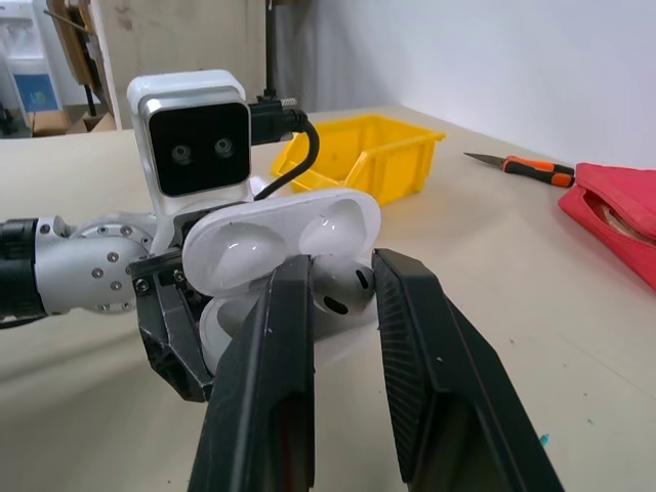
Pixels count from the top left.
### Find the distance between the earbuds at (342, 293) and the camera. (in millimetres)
The scene depth at the earbuds at (342, 293) is 95 millimeters.

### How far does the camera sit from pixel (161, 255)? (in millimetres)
From the look of it, pixel (161, 255) is 173 millimeters from the camera.

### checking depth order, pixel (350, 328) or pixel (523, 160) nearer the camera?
Of pixel (350, 328) and pixel (523, 160), the camera is closer to pixel (350, 328).

